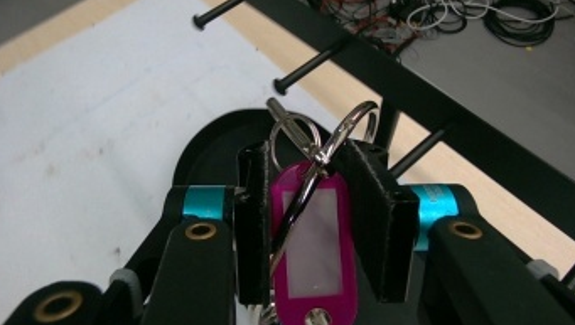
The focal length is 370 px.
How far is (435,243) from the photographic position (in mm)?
71

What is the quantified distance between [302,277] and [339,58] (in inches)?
4.88

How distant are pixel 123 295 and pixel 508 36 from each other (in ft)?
4.84

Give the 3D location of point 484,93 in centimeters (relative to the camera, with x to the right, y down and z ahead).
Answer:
(61.2, -21.6, 116.0)

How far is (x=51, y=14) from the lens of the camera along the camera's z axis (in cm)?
141.6

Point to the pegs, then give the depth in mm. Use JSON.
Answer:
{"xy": [311, 66], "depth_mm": 177}

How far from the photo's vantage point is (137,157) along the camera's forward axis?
37.4 cm

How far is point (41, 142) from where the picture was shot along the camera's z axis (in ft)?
1.28

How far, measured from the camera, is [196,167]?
36.1cm

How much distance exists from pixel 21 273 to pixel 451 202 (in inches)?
15.04

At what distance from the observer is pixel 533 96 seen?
1.14 metres

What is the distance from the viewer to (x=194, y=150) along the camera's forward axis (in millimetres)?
353

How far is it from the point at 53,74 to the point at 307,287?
0.47 metres

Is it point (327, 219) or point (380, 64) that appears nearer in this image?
point (327, 219)

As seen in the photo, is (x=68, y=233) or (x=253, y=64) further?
(x=253, y=64)

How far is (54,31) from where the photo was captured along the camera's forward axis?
504mm

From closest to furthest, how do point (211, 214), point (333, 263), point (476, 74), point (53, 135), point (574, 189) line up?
point (211, 214) < point (333, 263) < point (574, 189) < point (53, 135) < point (476, 74)

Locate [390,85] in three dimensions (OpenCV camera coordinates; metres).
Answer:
(0.048, -0.037, 0.174)
